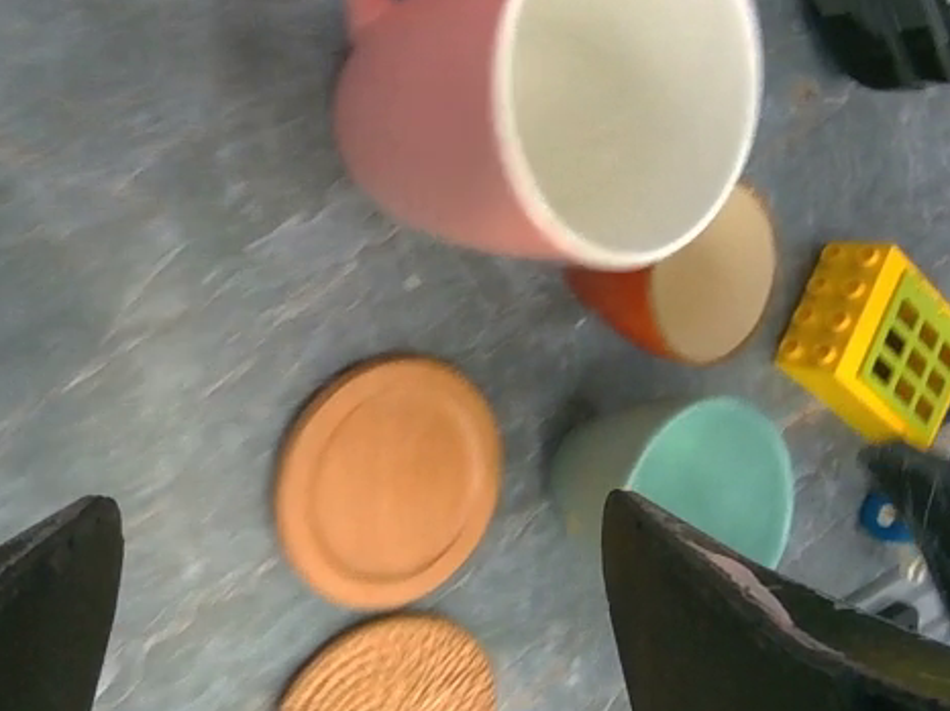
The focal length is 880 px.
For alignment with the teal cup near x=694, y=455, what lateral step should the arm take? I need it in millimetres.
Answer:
Right 131mm
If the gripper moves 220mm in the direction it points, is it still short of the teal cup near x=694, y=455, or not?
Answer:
No
